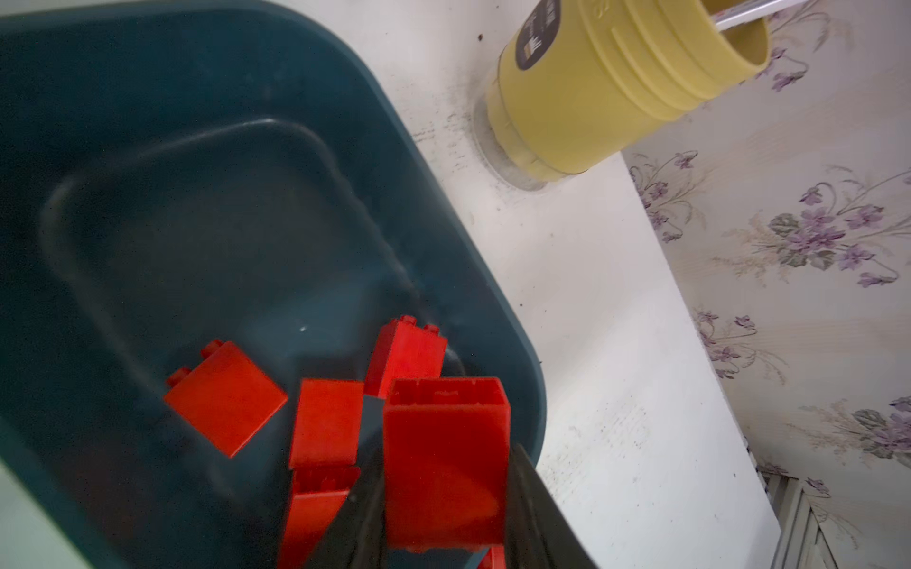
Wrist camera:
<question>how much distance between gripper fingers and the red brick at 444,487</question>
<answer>About 0.012m.</answer>
